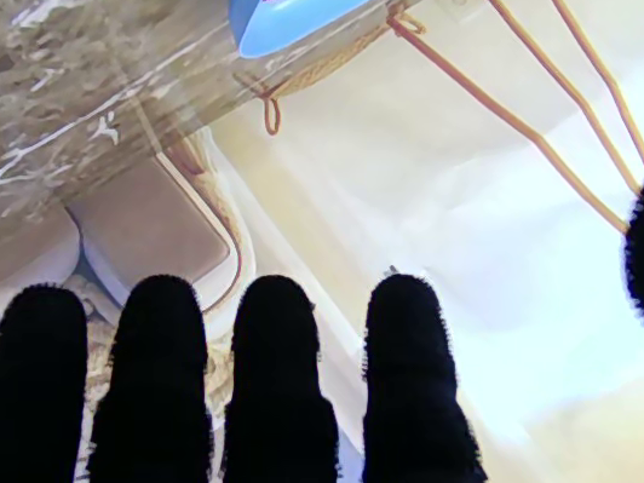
[request] How far from the camera would you say the surface at (443,108) is in cm? Leave out the unit.
[reply] 62.2
[request] What depth does the camera see the surface at (79,202) at in cm? Leave out the unit.
[reply] 50.9
[request] Which is closer to the camera if you compare the surface at (314,253) and the surface at (63,5)?
[reply] surface at (63,5)
[request] From this vantage point, how far off is the surface at (561,229) in cm? Leave out the unit.
[reply] 61.8
[request] What depth does the camera see the surface at (502,46) at in cm? Leave out the unit.
[reply] 66.2
[request] Please determine how far apart the surface at (561,229) and the surface at (502,46) are. Report lengths in cm. Leave out the unit.
[reply] 18.4
[request] Tell me the distance from the viewpoint to the surface at (374,1). Report lengths in cm. Leave out the unit.
[reply] 50.4
